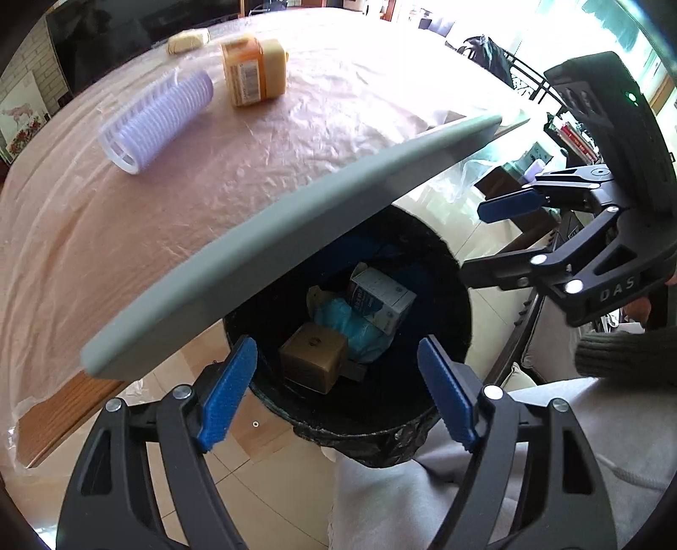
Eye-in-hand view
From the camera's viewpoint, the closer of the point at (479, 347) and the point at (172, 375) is the point at (172, 375).
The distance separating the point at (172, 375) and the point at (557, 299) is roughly 21.3 inches.
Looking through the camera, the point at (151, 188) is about 4.2 inches away.
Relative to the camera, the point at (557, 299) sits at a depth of 3.1 inches.
